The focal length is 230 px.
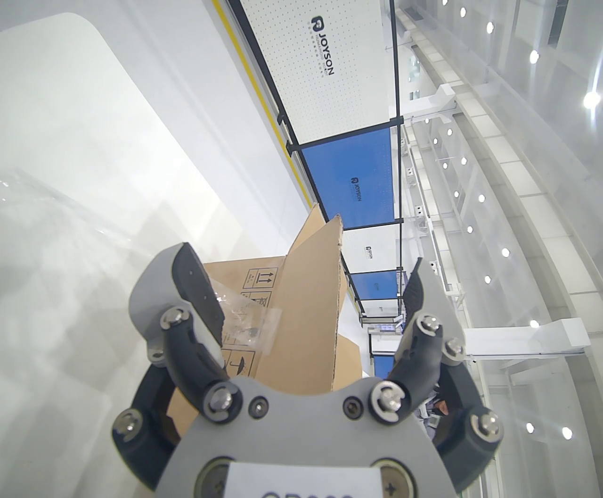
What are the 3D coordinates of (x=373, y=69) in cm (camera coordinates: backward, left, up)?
(-175.4, -52.9, 145.3)

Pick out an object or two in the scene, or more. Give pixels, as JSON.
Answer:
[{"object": "small clear bag", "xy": [245, 320]}]

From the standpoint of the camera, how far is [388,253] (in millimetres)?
3864

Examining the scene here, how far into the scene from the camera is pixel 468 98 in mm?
8221

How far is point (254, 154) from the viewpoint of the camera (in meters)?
1.76

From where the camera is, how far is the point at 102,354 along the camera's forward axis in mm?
232

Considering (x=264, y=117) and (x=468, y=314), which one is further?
(x=468, y=314)

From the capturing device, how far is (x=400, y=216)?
3119 millimetres

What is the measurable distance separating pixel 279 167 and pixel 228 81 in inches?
32.25

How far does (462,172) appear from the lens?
844.1 centimetres

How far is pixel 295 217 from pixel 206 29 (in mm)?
1620

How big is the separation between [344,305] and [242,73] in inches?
160.32

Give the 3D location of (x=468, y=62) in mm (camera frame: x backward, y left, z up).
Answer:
(-7959, -6128, 7145)

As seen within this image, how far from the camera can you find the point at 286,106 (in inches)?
81.84

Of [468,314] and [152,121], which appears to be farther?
[468,314]

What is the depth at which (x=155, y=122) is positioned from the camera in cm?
31.9

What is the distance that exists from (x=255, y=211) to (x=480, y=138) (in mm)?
9648
